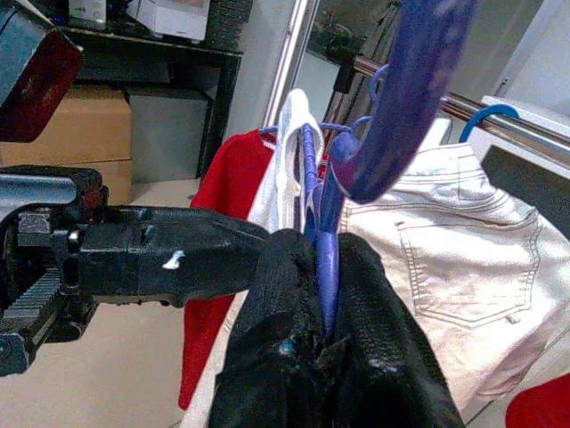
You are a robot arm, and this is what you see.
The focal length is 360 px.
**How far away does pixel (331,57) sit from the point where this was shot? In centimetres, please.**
51.9 centimetres

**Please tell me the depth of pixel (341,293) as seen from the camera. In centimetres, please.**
7.2 centimetres

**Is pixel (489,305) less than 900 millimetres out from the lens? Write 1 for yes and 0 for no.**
1

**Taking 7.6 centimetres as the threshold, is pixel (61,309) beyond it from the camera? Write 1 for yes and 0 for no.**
1

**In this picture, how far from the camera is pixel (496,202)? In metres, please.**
0.348 metres

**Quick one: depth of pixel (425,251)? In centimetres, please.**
37.2 centimetres

